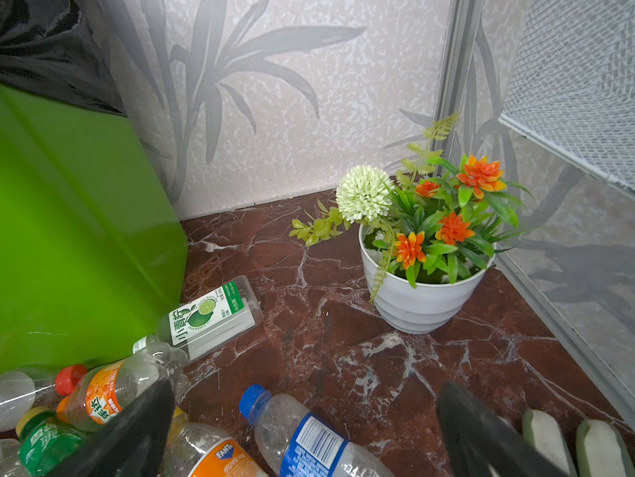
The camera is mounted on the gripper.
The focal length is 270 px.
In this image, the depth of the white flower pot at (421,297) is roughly 10.0 inches.
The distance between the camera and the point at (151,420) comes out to 3.1 inches.
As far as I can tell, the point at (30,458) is 8.8 inches from the camera.
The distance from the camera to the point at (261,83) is 18.5 inches.
